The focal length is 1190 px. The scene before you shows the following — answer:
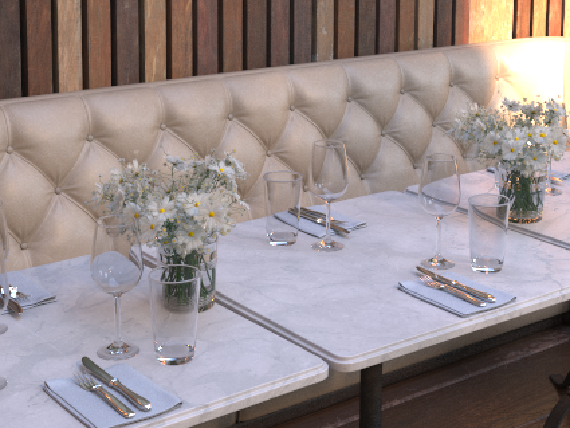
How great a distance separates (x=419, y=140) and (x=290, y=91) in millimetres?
540

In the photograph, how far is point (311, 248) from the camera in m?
2.76

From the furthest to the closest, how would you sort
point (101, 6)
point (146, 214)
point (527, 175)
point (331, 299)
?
point (101, 6), point (527, 175), point (331, 299), point (146, 214)

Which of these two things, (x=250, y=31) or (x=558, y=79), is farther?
(x=558, y=79)

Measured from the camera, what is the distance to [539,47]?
456cm

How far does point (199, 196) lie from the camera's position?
2271 mm

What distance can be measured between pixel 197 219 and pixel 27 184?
1245 mm

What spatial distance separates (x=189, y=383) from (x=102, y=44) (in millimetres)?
1797

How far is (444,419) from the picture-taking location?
11.3 feet

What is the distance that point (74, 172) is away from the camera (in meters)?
3.45

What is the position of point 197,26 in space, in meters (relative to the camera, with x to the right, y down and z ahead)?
(-0.28, -0.61, 3.84)

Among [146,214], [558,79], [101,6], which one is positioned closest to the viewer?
[146,214]

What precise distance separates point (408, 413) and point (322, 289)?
1075 mm

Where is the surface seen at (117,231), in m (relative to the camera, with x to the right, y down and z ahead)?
(-0.29, 0.03, 2.12)

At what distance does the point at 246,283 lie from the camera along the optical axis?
2.55 m

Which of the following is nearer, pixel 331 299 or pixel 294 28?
pixel 331 299

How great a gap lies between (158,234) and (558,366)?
1935mm

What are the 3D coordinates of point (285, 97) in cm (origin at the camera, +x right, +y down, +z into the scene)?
(0, -38, 385)

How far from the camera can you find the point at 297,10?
405 cm

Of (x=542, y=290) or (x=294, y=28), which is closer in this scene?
(x=542, y=290)

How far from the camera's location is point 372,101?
13.3 feet

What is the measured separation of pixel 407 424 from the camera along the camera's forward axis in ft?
11.2

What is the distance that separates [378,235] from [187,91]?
106 cm
